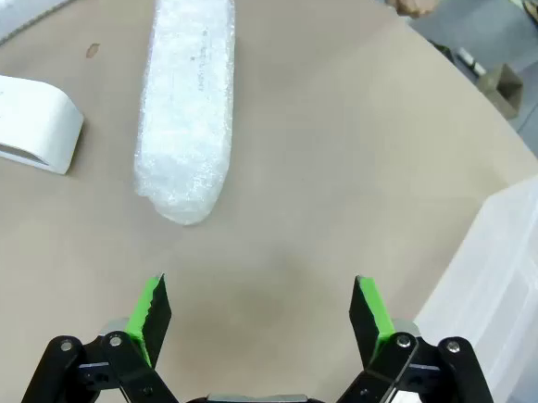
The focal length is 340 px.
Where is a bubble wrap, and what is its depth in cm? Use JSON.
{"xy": [187, 99], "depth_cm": 18.3}
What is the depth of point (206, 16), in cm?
19.5
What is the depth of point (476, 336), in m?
0.155
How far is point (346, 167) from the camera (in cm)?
26.8
